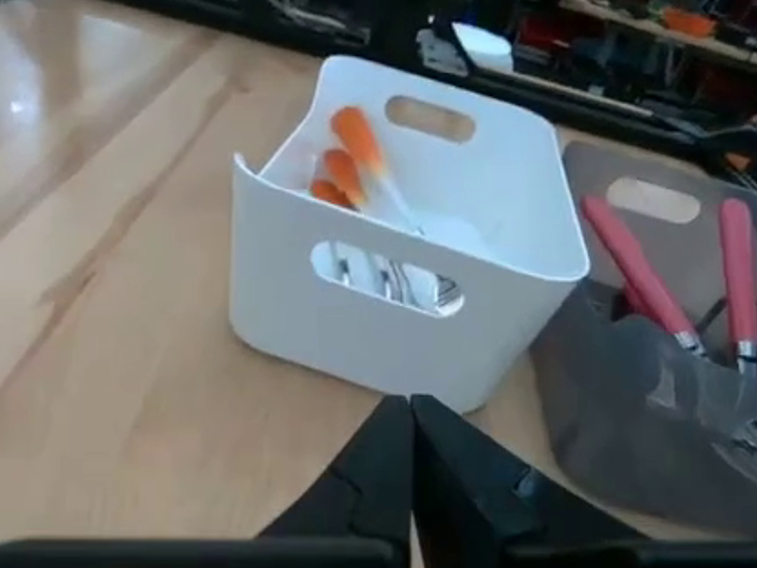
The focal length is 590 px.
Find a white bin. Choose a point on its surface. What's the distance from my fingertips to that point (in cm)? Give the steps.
Where the fingertips would meet: pixel (406, 415), depth ~ 10.9 cm
White bin: pixel (404, 350), depth ~ 22.9 cm
Forward = object depth - fingertip depth = 22.9 - 10.9 = 12.0 cm
Right of the fingertips ~ 1.1 cm
Down from the fingertips ~ -0.5 cm
Straight-line distance = sqrt(forward**2 + right**2 + down**2) = sqrt(12.0**2 + 1.1**2 + (-0.5)**2) = 12.1 cm
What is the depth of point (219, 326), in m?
0.26
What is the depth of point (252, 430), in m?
0.22
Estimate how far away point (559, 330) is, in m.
0.26
